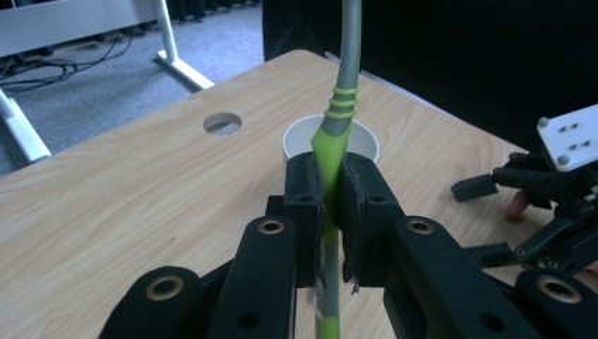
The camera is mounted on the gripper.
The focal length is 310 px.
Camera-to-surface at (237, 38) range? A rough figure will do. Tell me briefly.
Around 2.0 m.
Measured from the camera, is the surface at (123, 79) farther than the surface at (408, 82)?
yep
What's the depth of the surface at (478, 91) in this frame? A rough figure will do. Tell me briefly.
1.1 m, roughly.
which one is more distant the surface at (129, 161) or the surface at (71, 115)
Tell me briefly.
The surface at (71, 115) is more distant.
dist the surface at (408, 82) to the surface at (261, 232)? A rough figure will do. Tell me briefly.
~1.3 m
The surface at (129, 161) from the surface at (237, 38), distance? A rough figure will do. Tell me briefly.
1.9 m
